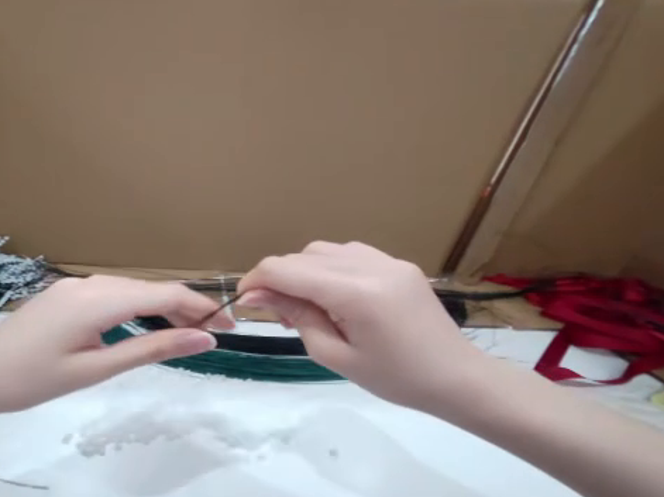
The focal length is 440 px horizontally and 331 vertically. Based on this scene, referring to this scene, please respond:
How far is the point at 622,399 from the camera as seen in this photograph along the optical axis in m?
0.48

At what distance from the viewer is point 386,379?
18.7 centimetres

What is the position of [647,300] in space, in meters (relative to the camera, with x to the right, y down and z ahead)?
(0.413, 0.106, 0.753)

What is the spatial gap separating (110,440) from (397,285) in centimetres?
26.8

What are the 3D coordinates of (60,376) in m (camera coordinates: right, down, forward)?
(-0.105, 0.066, 0.148)

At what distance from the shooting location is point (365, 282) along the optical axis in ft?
0.60

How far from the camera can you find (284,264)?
0.19 meters

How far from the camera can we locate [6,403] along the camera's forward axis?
137mm

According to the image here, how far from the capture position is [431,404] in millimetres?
188

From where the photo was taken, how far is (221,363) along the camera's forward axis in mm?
420

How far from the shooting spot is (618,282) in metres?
0.76

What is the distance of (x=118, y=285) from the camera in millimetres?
180

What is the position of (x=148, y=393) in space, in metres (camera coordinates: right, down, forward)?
(-0.154, 0.166, 0.345)
